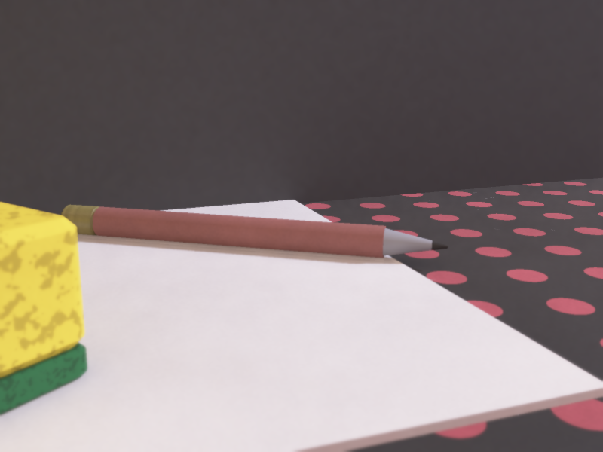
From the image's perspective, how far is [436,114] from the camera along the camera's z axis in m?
0.297

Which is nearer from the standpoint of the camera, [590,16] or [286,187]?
[286,187]

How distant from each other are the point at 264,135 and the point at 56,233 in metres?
0.164

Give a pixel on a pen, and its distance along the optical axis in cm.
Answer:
(246,231), 19.5 cm

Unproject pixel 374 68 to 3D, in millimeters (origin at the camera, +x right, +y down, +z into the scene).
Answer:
(32, -70, 277)

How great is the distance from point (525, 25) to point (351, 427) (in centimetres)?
26.5

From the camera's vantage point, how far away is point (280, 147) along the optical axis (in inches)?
10.48

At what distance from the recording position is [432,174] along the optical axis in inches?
11.95

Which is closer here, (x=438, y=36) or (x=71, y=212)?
(x=71, y=212)

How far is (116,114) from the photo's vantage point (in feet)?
0.771

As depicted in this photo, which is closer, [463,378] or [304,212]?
[463,378]

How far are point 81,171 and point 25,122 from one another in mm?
26

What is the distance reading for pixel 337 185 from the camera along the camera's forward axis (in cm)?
28.2

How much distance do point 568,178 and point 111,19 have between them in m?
0.251

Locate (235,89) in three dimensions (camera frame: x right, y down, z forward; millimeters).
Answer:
(-27, -55, 252)

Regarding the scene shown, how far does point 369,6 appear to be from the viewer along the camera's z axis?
0.269 meters

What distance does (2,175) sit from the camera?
22.3cm

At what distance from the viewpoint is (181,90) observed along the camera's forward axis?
243mm
